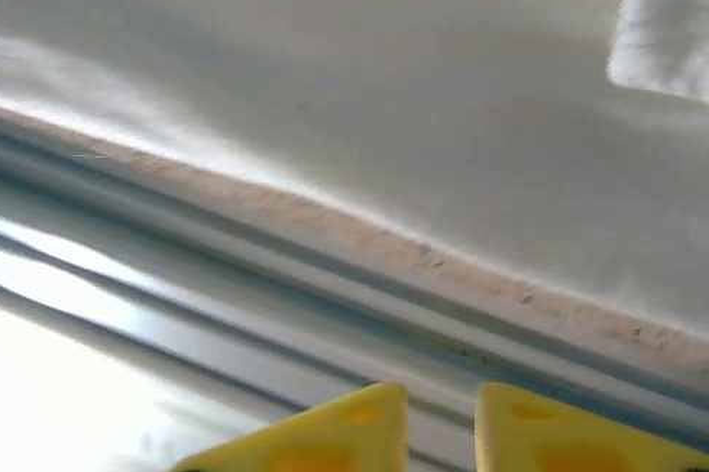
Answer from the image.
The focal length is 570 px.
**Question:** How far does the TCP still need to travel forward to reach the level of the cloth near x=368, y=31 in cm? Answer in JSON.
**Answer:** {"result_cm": 6.7}

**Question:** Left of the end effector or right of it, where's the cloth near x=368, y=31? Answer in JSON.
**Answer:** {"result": "left"}

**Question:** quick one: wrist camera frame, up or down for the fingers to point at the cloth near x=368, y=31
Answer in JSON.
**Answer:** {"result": "up"}

